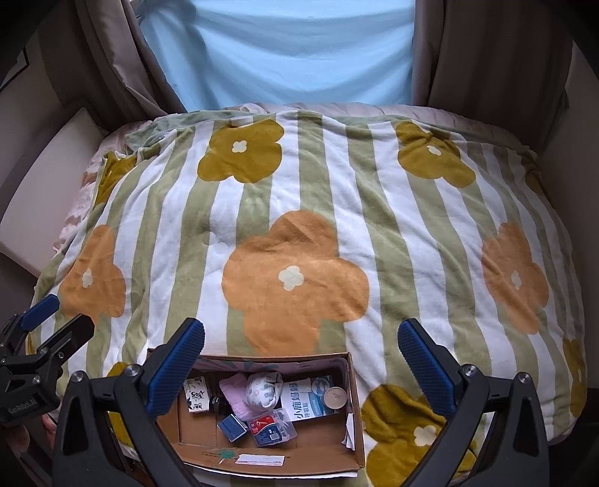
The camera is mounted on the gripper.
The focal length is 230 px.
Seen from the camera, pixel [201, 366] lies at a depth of 13 inches.
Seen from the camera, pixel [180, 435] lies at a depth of 11 inches.
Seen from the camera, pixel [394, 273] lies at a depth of 15 inches.
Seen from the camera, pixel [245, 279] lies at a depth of 17 inches.
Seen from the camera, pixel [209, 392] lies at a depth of 13 inches.
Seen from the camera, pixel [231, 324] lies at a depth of 15 inches.
